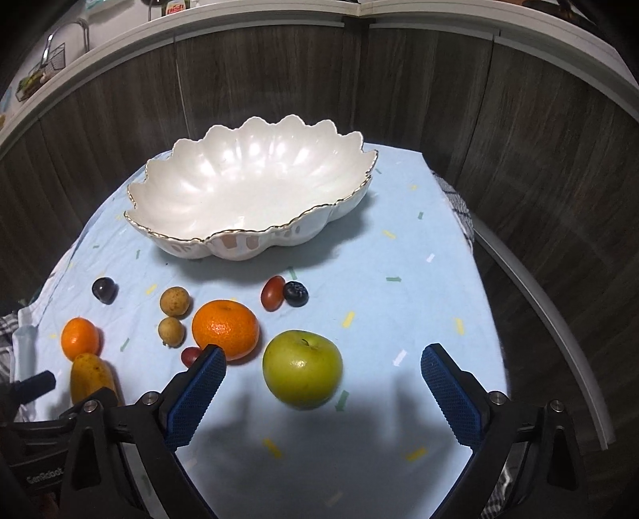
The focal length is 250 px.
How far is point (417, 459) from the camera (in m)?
0.120
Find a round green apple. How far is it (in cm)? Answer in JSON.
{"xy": [302, 367], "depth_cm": 12.4}
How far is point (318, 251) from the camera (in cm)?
23.5
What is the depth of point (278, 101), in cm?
48.7
